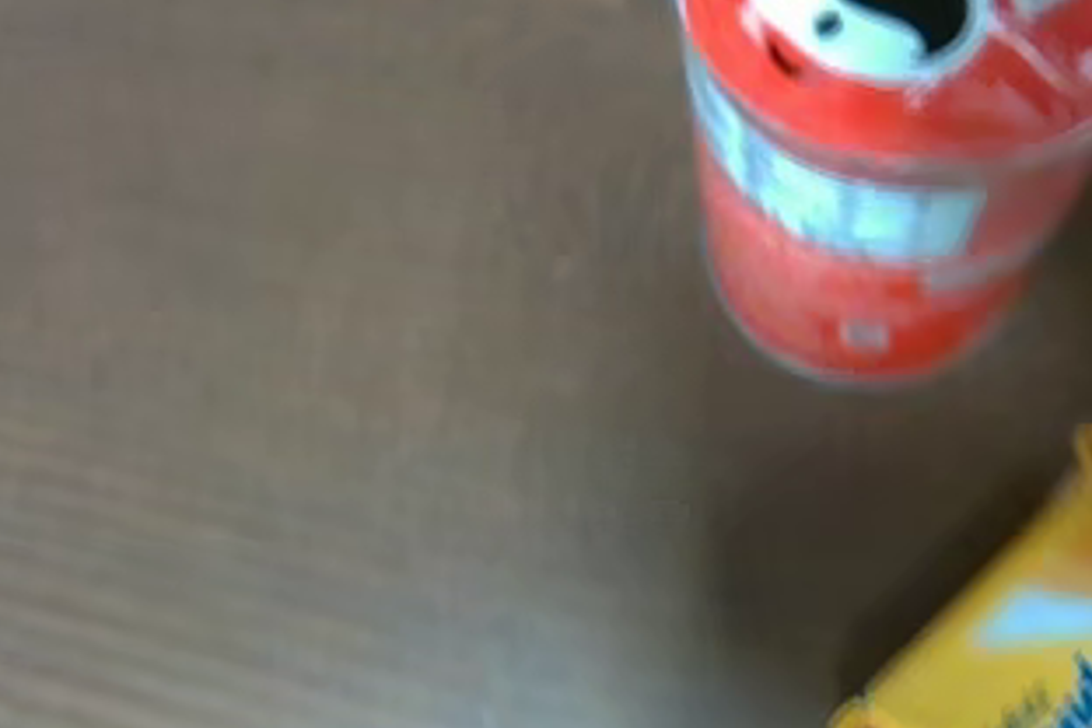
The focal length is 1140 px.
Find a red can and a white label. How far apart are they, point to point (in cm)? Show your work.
Red can: pixel (936, 8), depth ≈ 14.1 cm
White label: pixel (873, 218), depth ≈ 15.6 cm
Offset across the image ≈ 2.3 cm
Depth offset = 15.6 - 14.1 = 1.5 cm
Total distance = √(offset across the image² + depth offset²) = √(2.3² + 1.5²) = 2.7 cm
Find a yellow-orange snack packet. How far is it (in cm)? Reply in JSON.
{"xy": [1062, 698], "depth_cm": 19.7}
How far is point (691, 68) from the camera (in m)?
0.153
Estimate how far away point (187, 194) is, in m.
0.249
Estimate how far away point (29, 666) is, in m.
0.233
